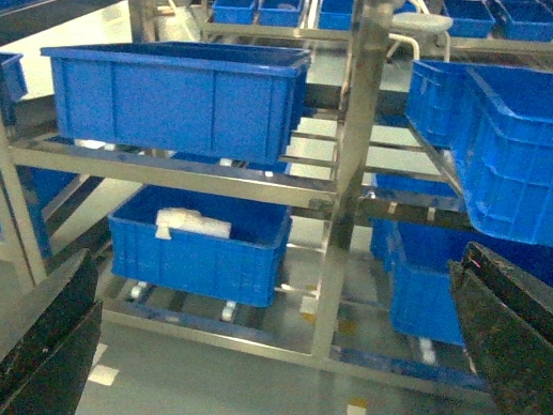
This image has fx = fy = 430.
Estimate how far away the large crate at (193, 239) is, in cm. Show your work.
True size ≈ 41.4 cm
Edges: (109, 222), (280, 258)
Apparent size = √((280 − 109)² + (258 − 222)²) = 175 px
Distance = focal length × true size / apparent size = 430 × 41.4 / 175 = 101.7 cm
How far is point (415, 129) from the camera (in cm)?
109.6
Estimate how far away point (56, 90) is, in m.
0.817
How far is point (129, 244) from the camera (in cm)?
103.8
